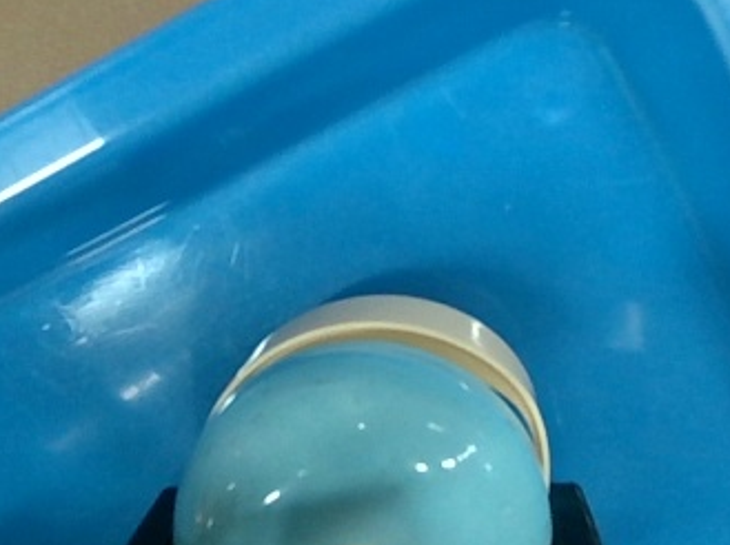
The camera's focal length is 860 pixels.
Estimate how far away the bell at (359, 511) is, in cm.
12.5
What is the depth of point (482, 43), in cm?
14.8
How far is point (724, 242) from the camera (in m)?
0.149
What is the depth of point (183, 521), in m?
0.123
